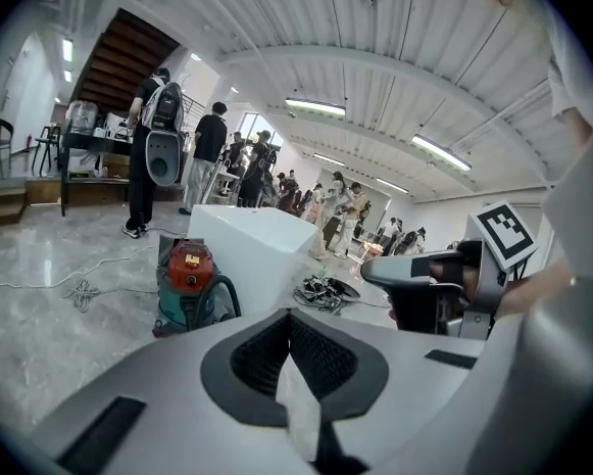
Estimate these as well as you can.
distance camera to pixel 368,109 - 221 cm
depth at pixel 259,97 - 290 cm
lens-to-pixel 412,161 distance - 316 cm
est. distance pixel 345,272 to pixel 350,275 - 10 cm
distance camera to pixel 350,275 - 258 cm
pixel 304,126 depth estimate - 387 cm
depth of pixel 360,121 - 267 cm
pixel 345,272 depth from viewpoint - 261 cm
